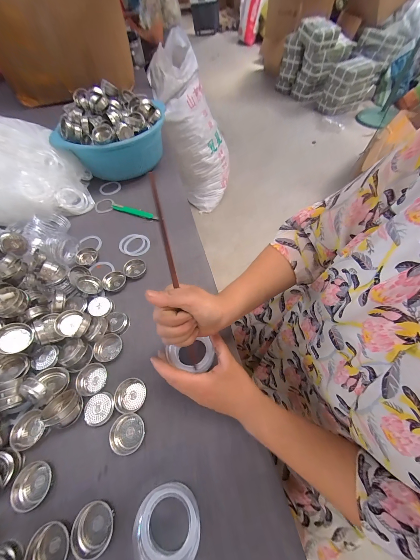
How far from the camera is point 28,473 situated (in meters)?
0.269

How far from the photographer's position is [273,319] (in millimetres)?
470

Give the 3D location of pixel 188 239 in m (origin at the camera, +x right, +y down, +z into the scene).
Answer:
(-0.047, -0.090, 0.475)

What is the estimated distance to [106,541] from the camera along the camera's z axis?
23.8cm

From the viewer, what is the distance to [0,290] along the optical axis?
328mm

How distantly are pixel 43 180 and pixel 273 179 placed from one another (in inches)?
65.09

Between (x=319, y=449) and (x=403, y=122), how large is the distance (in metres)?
2.068

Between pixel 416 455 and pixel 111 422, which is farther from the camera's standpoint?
pixel 111 422

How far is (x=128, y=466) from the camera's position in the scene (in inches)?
10.69

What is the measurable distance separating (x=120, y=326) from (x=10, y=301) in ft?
0.552

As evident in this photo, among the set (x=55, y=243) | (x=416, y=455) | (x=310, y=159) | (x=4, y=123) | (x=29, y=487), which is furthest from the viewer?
(x=310, y=159)

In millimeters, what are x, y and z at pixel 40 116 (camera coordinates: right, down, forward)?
(-802, -777, 1009)

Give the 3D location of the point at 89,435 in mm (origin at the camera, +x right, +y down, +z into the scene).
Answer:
(-165, 213, 292)

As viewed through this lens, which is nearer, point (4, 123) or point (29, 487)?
point (29, 487)

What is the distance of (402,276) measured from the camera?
0.181 meters

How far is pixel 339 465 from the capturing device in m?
0.215

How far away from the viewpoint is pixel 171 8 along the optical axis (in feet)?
5.207

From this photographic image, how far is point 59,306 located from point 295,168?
2043mm

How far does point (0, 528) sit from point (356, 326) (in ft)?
1.542

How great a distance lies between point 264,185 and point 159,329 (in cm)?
175.0

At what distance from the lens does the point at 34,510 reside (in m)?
0.255

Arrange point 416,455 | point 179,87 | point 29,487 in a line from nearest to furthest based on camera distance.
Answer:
point 416,455
point 29,487
point 179,87

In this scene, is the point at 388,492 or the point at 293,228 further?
the point at 293,228
